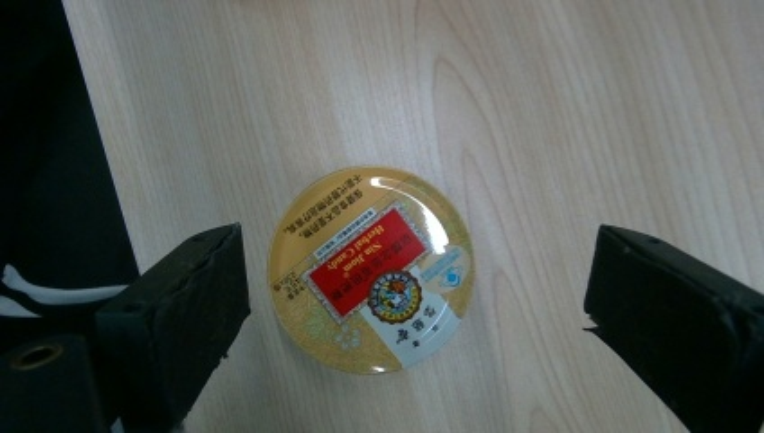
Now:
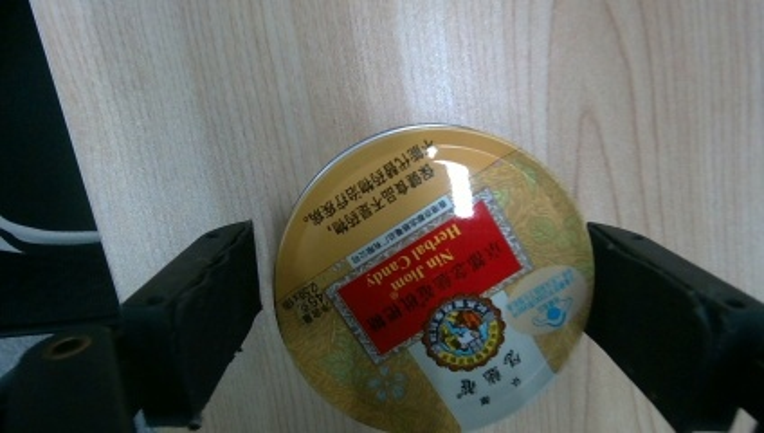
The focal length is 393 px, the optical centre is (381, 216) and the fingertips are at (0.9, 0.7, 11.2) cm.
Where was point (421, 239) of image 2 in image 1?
[359, 236]
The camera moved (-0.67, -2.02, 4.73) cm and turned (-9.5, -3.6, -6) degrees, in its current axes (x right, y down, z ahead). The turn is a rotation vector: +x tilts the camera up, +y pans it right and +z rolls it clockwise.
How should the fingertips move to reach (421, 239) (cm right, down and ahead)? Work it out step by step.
In image 1: (359, 236)
Lens distortion: small
Without the rotation = (359, 236) rotated by (9.5, 3.6, 6) degrees = (385, 170)
Disparity in y = 170 − 239 = -69 px
Pixels from centre = 170 − 216 = -46 px
Depth = (focal length × move down − pixels from centre × move ahead) ÷ disparity = (393 × (-2.02) − (-46) × 4.73) ÷ (-69) = (-793.86 − (-217.58)) ÷ (-69) = -576.28 ÷ (-69) = 8.4 cm
Right of the camera = (x − centre x) × depth ÷ focal length = (421 − 381) × 8.4 ÷ 393 = 0.9 cm
Down from the camera = (y − centre y) × depth ÷ focal length = (239 − 216) × 8.4 ÷ 393 = 0.5 cm
From the fingertips = (right, down, depth) − fingertips = (0.9, 0.5, 8.4) − (0.9, 0.7, 11.2) = (0.0, -0.2, -2.8) cm
If I closed now, would that point be between the fingertips? maybe
